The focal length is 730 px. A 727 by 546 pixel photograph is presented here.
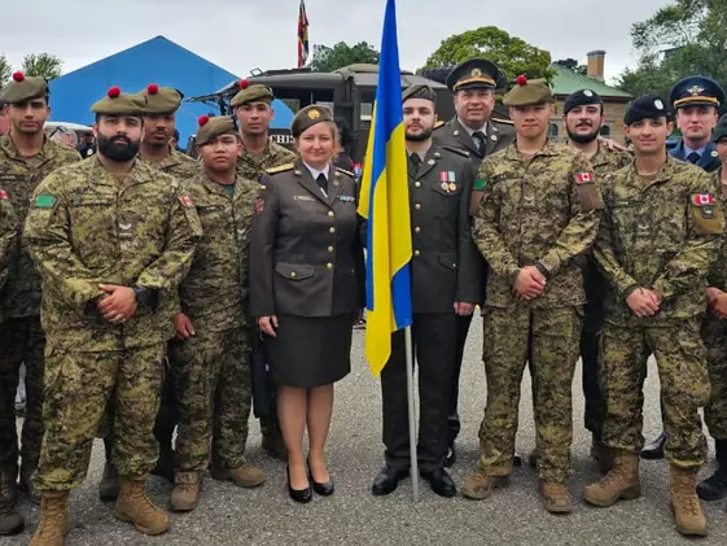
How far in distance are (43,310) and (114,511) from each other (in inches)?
41.6

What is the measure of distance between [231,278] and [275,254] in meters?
0.26

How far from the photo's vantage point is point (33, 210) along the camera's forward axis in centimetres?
315

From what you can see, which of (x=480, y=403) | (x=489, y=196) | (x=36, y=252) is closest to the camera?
(x=36, y=252)

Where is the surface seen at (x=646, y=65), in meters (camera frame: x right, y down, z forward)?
(21.65, -15.88, 55.38)

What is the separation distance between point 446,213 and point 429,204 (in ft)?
0.33

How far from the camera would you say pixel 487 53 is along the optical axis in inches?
1523

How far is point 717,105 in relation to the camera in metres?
3.74

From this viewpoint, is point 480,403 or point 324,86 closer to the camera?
point 480,403

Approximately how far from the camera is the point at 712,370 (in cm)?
361

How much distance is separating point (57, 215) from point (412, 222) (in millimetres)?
1710

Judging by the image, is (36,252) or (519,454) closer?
(36,252)

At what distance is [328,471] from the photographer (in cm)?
401

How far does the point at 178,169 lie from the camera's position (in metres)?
3.84

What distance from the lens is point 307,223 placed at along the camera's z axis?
363 centimetres

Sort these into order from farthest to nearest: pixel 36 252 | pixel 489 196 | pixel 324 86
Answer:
pixel 324 86 > pixel 489 196 > pixel 36 252

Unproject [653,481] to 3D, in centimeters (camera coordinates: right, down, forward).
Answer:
(156, 112, 388)

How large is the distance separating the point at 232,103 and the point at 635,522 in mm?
3111

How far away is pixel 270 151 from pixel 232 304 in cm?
112

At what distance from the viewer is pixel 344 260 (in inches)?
147

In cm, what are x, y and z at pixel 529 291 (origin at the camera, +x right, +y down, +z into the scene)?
(80, 9, 347)

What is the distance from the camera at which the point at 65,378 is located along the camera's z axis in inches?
123
